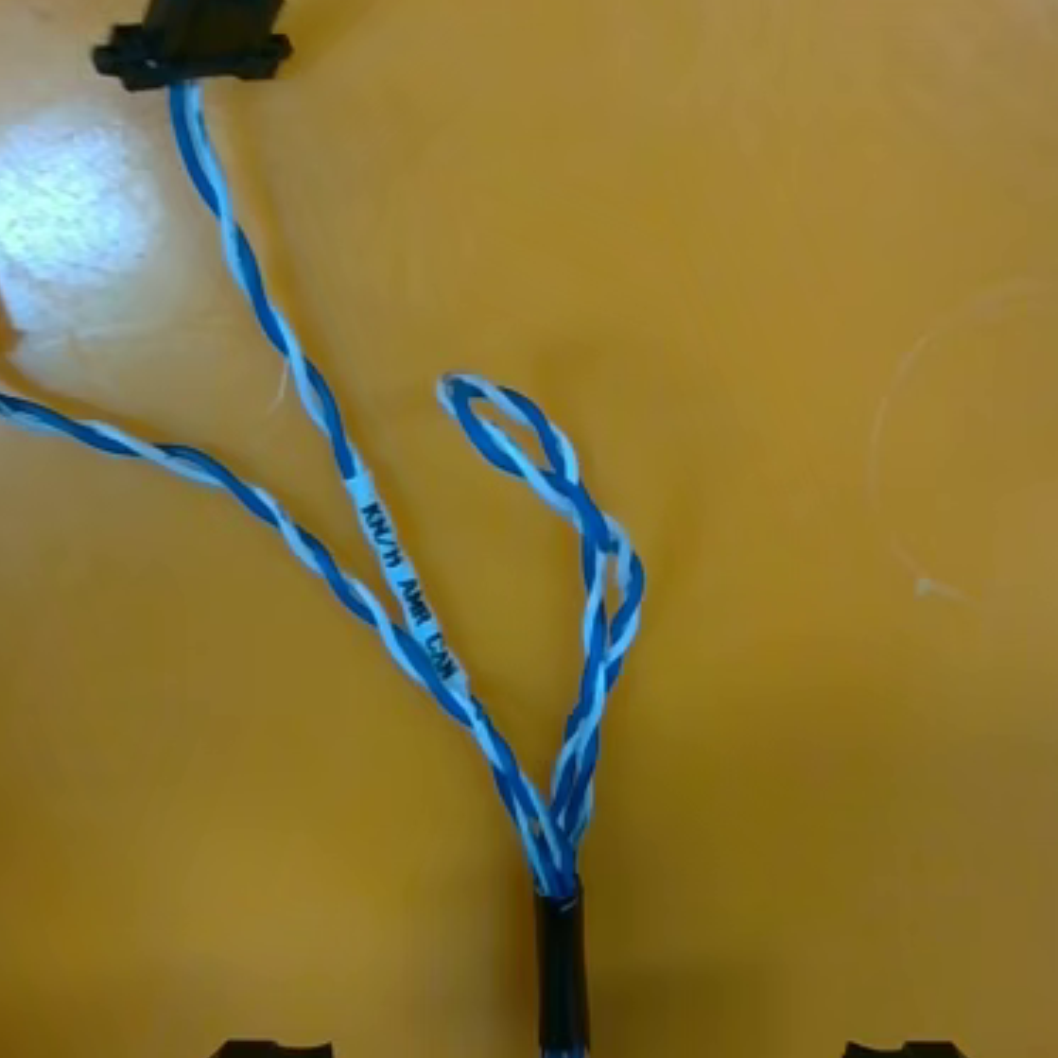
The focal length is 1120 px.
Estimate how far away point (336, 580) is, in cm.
10.7
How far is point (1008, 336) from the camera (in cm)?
10.1
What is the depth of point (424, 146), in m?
0.10
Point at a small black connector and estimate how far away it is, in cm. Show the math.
Position in the image: (185, 26)
Opposite edges: (111, 31), (275, 15)
Size in the image = √((275 - 111)² + (31 - 15)²) = 165 px
Real size ≈ 1.2 cm
Depth = focal length × real size / size in the image = 1120 × 1.2 / 165 = 8.1 cm
